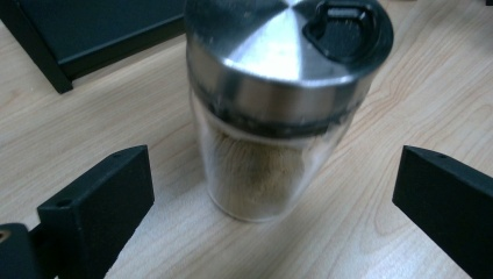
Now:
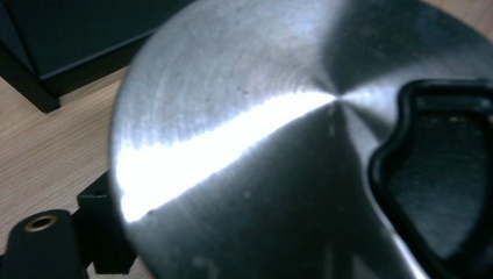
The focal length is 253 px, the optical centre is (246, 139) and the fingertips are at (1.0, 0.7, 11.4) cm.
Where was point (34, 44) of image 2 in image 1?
[49, 37]
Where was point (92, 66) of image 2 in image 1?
[102, 55]
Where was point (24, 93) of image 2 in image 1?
[46, 72]
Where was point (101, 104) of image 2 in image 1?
[110, 86]
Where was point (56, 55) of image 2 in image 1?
[71, 45]
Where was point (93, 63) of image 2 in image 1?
[104, 52]
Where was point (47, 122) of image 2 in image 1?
[62, 101]
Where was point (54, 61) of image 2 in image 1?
[69, 49]
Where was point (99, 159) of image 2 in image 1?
[112, 127]
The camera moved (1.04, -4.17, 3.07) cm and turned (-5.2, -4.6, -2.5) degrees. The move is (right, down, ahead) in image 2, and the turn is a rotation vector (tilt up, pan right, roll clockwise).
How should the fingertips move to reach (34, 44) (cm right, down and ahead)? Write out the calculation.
Match in image 1: (49, 37)
Lens distortion: small
With the camera's turn undone = (49, 37) rotated by (5.2, 4.6, 2.5) degrees = (77, 8)
Shift in x = 77 - 34 = 43 px
Pixels from centre = 77 - 246 = -169 px
Depth = (focal length × move right - pixels from centre × move ahead) / shift = (253 × 1.04 - (-169) × 3.07) / 43 = (263.12 - (-518.83)) / 43 = 781.95 / 43 = 18.2 cm
Right of the camera ≈ -15.4 cm
Down from the camera ≈ -6.9 cm
From the fingertips = (right, down, depth) - fingertips = (-15.4, -6.9, 18.2) - (1.0, 0.7, 11.4) = (-16.4, -7.6, 6.8) cm
Is that point where the fingertips would close? no
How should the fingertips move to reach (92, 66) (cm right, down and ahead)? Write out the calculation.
Match in image 1: (102, 55)
Lens distortion: small
With the camera's turn undone = (102, 55) rotated by (5.2, 4.6, 2.5) degrees = (127, 27)
Shift in y = 27 - 66 = -39 px
Pixels from centre = 27 - 139 = -112 px
Depth = (focal length × move down - pixels from centre × move ahead) / shift = (253 × (-4.17) - (-112) × 3.07) / (-39) = (-1055.01 - (-343.84)) / (-39) = -711.17 / (-39) = 18.2 cm
Right of the camera = (x - centre x) × depth / focal length = (92 - 246) × 18.2 / 253 = -11.1 cm
Down from the camera = (y - centre y) × depth / focal length = (66 - 139) × 18.2 / 253 = -5.3 cm
From the fingertips = (right, down, depth) - fingertips = (-11.1, -5.3, 18.2) - (1.0, 0.7, 11.4) = (-12.1, -6.0, 6.8) cm
Is that point where the fingertips would close? no
